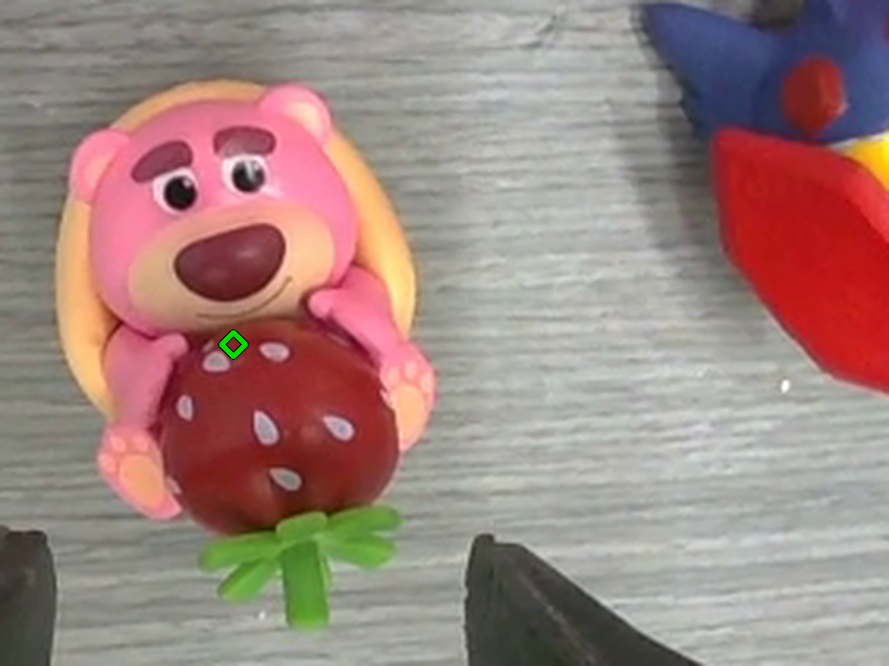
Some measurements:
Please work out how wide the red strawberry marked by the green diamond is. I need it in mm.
28 millimetres

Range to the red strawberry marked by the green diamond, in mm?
156 millimetres

